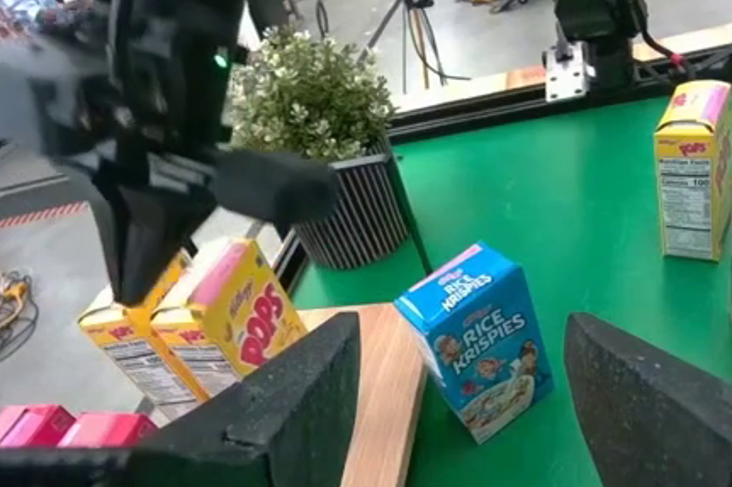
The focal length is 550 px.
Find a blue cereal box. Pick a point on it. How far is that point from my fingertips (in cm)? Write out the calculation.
Where the fingertips would meet: at (464, 335), depth ≈ 11.0 cm
Blue cereal box: at (467, 309), depth ≈ 32.2 cm
Ahead = object depth − fingertip depth = 32.2 − 11.0 = 21.2 cm
Right of the fingertips ≈ 2.1 cm
Down from the fingertips ≈ 2.2 cm
Straight-line distance = √(ahead² + right² + down²) = √(21.2² + 2.1² + 2.2²) = 21.4 cm
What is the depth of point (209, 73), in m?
0.259
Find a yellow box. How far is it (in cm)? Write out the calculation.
Position in the image: (226, 319)
Edges: (171, 348), (275, 275)
Size in the image = √((275 − 171)² + (348 − 275)²) = 127 px
Physical size ≈ 8.0 cm
Distance = focal length × physical size / size in the image = 550 × 8.0 / 127 = 34.6 cm
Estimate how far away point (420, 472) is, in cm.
37.7
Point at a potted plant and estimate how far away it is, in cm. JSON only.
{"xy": [309, 95], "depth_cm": 48.6}
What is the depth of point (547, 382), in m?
0.387
